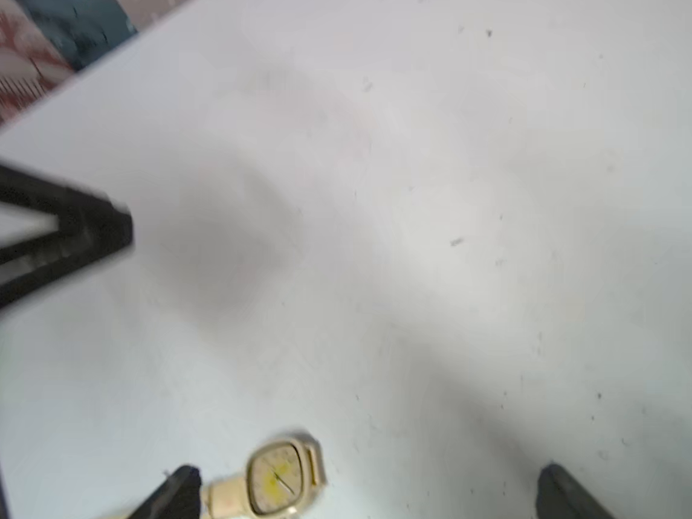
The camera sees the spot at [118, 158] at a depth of 372 millimeters.
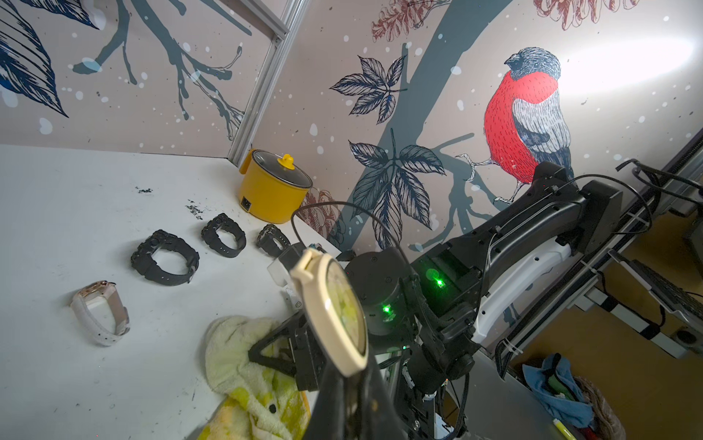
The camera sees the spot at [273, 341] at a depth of 294 millimeters.
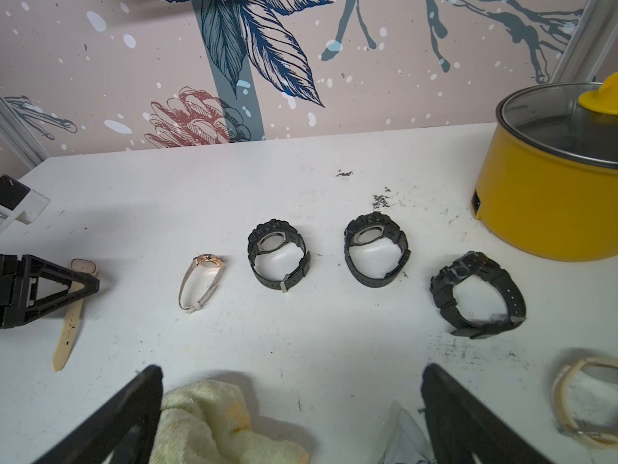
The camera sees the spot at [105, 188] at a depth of 512 millimeters.
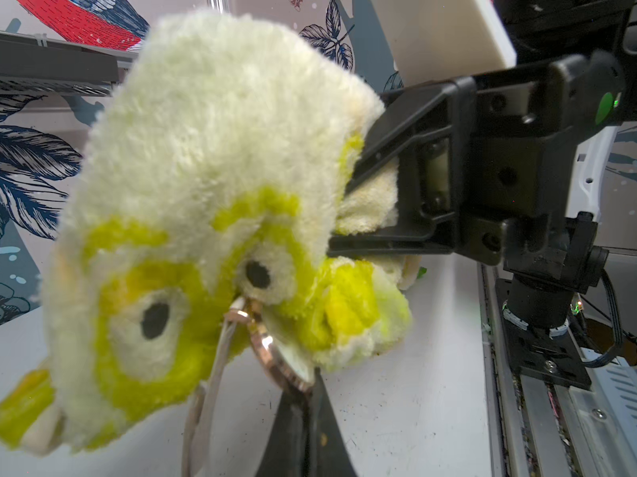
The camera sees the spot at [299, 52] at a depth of 62 millimeters.
